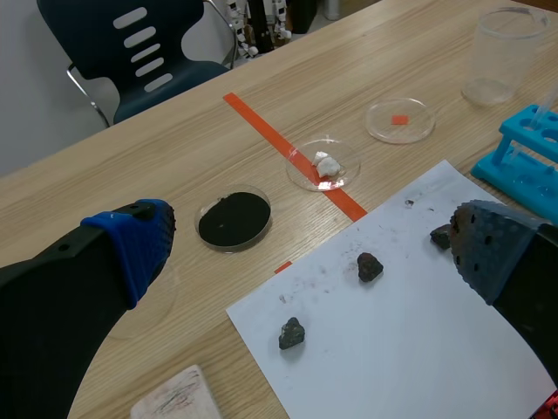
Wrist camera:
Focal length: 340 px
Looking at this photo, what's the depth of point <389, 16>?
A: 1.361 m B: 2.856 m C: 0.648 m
C
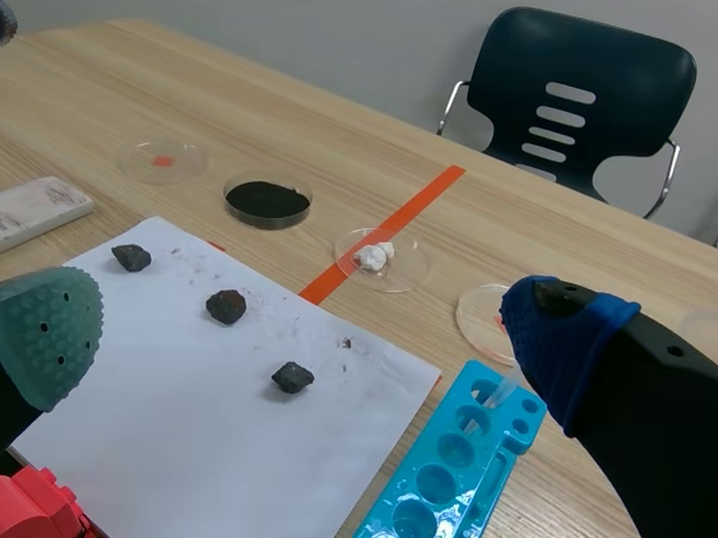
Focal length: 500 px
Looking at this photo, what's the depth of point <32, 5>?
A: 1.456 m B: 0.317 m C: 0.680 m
A
